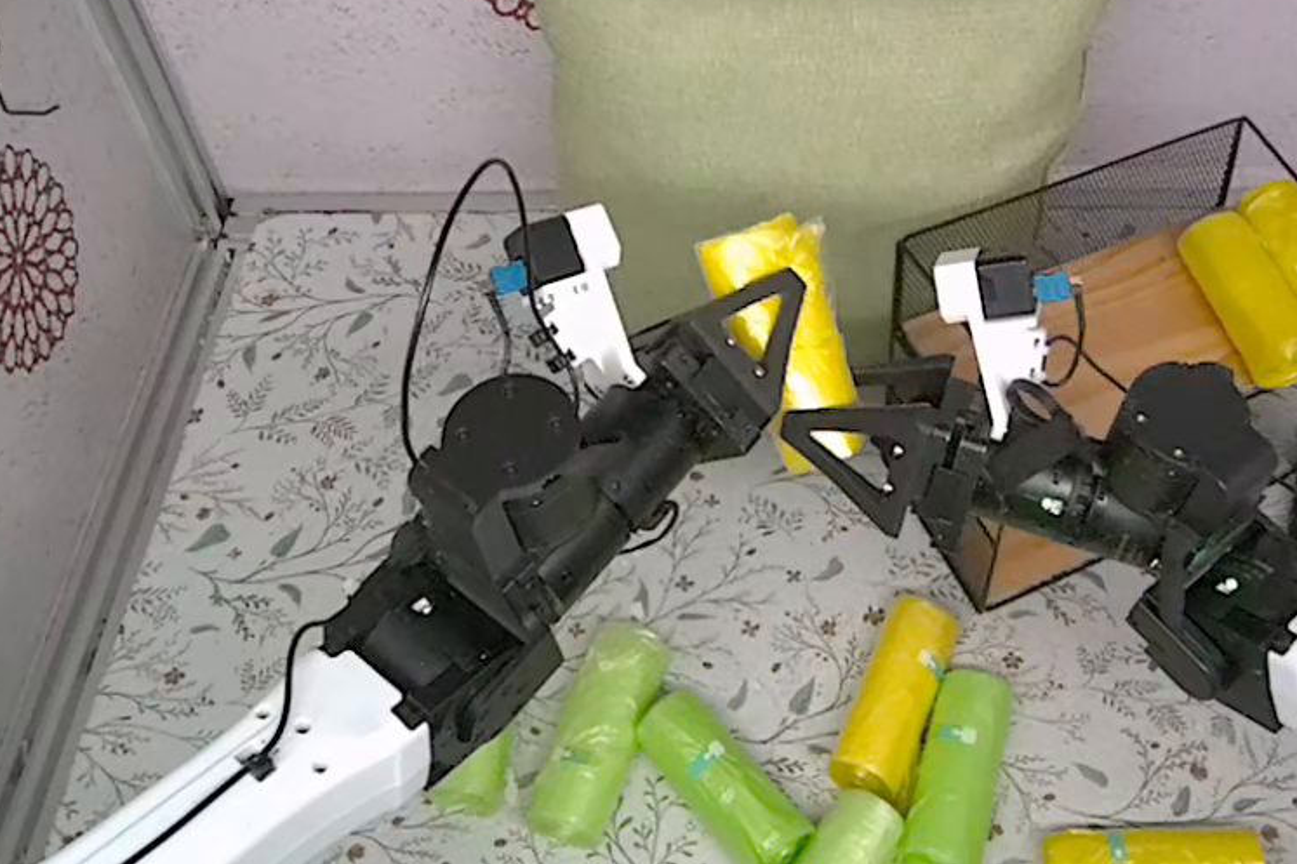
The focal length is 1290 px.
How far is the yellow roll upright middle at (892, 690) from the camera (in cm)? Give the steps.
Actual span ≈ 13.5 cm
Opposite edges: (862, 781), (923, 598)
Span in the image = √((923 − 862)² + (781 − 598)²) = 193 px
Depth = focal length × actual span / span in the image = 1290 × 13.5 / 193 = 90.2 cm
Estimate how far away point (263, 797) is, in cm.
48.3
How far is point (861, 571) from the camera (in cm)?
99.1
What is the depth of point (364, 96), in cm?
118.2
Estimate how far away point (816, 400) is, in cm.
66.7
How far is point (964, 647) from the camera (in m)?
0.943
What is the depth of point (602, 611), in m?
0.972
